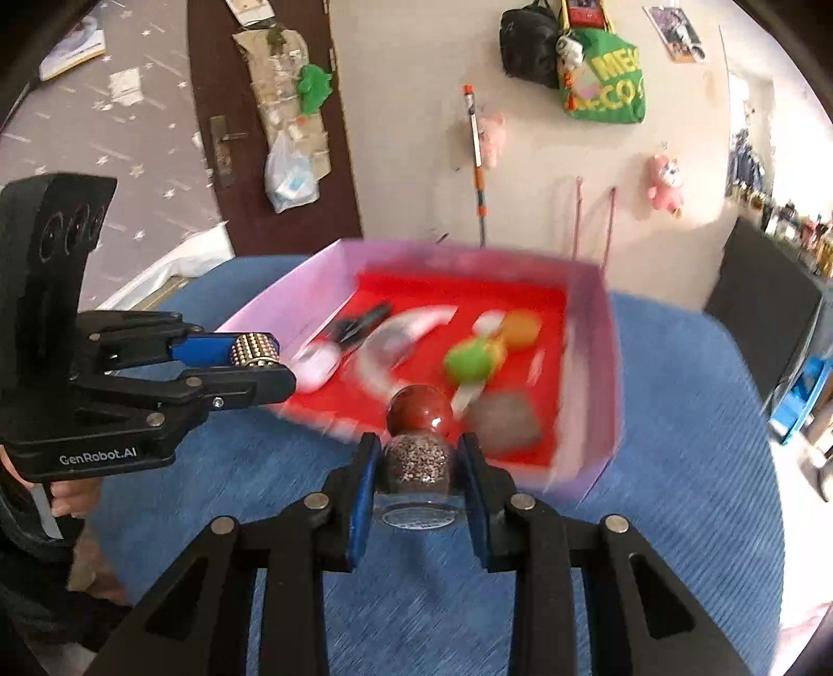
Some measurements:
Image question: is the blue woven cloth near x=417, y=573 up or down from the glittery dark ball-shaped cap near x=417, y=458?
Down
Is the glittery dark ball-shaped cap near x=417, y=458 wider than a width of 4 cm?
No
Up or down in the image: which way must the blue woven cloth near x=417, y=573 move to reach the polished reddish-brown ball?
Up
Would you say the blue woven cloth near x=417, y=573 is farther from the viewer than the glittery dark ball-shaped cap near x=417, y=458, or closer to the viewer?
Farther
